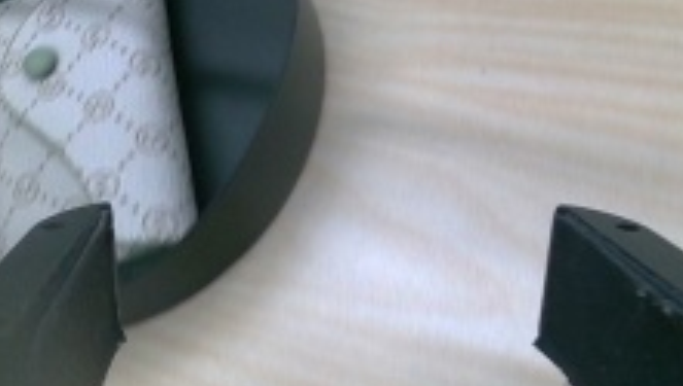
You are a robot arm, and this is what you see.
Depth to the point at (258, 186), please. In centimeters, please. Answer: 16.8
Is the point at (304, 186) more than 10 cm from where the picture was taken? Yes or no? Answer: Yes.
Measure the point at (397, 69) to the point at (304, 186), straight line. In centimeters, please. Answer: 4.2
